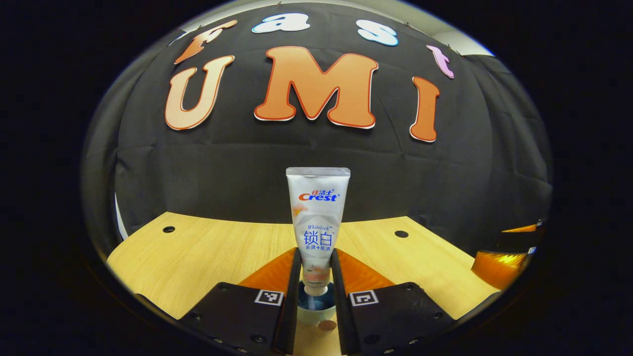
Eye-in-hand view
**Question:** Is it the white toothpaste tube @ (317, 217) or the surface at (352, 179) that's closer to the camera?
**Answer:** The white toothpaste tube @ (317, 217).

**Question:** Not the pixel distance, the real one: how far is the white toothpaste tube @ (317, 217) from the surface at (197, 205) (centimeters)? Roughly is fine.
**Answer:** Roughly 59 centimeters.

**Question:** Let me check the distance from the surface at (437, 127) to the surface at (395, 73). (Unit: centimeters) Roughly is fine.
**Answer:** Roughly 31 centimeters.

**Question:** The surface at (254, 94) and the surface at (437, 127): which of them is farther from the lens?
**Answer:** The surface at (437, 127).

**Question:** What distance separates the surface at (219, 86) from the camera (centimeters)? Roughly is fine.
**Answer:** Roughly 35 centimeters.

**Question:** what is distance of the surface at (197, 205) to the camera
(Unit: centimeters) Roughly is fine.
**Answer:** Roughly 47 centimeters.

**Question:** From the camera's point of view, is the surface at (395, 73) more than 30 centimeters away?
**Answer:** Yes.

**Question:** The surface at (388, 106) is how far from the camera (centimeters)? Roughly is fine.
**Answer:** Roughly 44 centimeters.

